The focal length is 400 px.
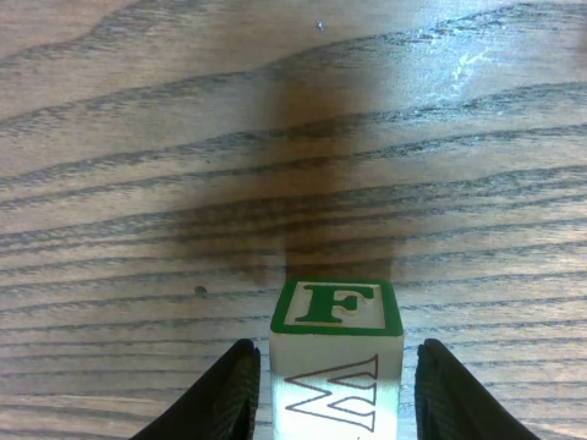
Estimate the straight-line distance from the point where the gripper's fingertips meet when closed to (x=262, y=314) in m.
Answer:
0.03

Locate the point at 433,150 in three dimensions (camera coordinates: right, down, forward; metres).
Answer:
(0.036, -0.018, 0.099)

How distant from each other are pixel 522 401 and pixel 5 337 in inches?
6.35

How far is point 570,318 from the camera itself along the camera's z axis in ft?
0.35

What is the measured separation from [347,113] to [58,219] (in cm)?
8.6

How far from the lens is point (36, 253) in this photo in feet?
0.40

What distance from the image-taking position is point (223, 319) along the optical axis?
0.394ft

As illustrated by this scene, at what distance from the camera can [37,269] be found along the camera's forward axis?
0.402 ft

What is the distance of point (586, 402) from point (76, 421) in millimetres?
163

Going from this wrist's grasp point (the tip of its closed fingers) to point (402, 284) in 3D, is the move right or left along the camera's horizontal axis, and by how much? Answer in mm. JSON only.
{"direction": "right", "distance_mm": 23}

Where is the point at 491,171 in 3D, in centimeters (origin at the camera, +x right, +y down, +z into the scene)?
(5.1, -1.3, 9.9)

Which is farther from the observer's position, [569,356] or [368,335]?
[569,356]

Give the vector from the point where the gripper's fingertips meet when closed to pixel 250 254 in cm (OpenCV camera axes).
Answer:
(-2.0, -2.4, 1.8)

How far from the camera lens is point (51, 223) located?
0.12 metres

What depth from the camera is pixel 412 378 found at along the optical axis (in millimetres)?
74

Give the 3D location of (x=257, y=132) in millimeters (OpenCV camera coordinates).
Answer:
(-9, -23, 104)

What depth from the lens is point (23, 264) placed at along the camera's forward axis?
4.83 inches

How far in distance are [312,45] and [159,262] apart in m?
0.07

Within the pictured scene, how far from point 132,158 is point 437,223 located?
8.3 cm

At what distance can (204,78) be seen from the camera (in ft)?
0.34

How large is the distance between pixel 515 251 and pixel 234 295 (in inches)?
3.16

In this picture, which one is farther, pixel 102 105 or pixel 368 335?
pixel 102 105

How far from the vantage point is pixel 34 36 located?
10.5 centimetres

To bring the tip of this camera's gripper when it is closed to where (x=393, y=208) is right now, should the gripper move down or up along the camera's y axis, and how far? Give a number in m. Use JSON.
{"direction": "up", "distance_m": 0.037}
